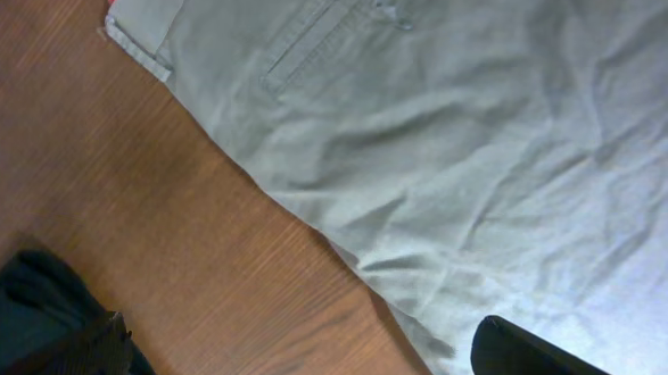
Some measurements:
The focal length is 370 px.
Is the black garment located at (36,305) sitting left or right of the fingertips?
Left
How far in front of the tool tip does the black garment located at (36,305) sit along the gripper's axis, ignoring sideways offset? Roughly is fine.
13 centimeters
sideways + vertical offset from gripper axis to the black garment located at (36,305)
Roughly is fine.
Left: 19 centimeters; down: 11 centimeters
